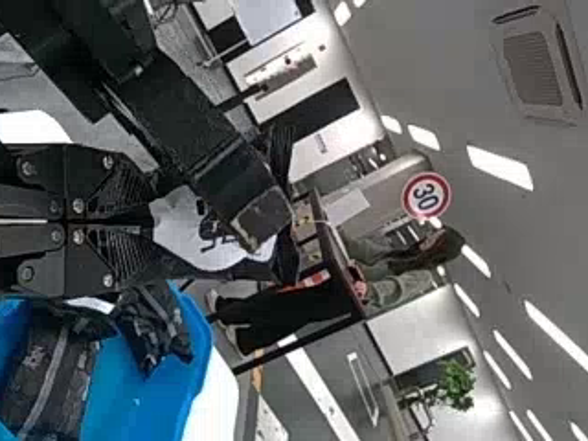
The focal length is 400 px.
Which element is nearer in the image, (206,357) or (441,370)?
(206,357)

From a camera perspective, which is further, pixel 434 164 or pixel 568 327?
pixel 434 164

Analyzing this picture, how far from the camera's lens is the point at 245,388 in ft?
8.341

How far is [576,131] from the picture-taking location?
9.280 feet

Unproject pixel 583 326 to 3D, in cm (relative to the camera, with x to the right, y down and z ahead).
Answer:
(294.9, 108.1, 414.1)

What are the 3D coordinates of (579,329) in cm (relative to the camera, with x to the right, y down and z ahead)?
(300.3, 115.4, 427.1)

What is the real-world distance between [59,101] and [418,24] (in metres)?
3.805

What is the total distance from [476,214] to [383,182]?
1.589 m

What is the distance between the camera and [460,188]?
18.818ft

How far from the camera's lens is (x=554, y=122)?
3015 millimetres

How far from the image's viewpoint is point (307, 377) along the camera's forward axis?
3929mm

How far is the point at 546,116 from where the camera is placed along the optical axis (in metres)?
3.003

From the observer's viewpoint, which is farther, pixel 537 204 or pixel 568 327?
pixel 568 327

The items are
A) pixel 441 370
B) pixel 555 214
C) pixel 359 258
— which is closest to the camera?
pixel 359 258

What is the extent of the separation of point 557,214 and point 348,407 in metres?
3.265

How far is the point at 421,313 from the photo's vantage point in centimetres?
867.7

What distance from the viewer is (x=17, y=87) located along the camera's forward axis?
1772mm

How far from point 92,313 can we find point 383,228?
20.492ft

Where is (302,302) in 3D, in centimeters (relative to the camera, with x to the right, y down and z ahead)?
(4.4, 47.0, 229.8)

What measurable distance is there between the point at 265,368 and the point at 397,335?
6234 mm

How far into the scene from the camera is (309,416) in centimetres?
349.4

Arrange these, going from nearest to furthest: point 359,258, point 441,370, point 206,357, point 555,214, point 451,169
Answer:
point 206,357
point 359,258
point 555,214
point 451,169
point 441,370

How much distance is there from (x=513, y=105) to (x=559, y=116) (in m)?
0.565
